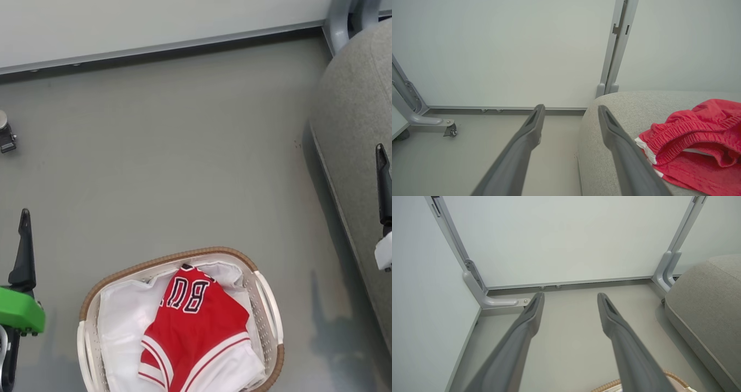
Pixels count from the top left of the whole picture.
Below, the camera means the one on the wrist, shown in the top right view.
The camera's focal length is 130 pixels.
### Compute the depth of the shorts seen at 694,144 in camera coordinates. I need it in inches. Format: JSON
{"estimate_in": 6.9}

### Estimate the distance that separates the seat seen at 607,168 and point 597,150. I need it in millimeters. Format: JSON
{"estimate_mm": 48}

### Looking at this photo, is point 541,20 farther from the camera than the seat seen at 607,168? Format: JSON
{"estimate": true}

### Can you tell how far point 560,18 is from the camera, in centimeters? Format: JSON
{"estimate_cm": 51.1}

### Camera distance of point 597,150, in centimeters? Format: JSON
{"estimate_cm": 29.3}

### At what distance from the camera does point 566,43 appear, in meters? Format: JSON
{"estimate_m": 0.561}

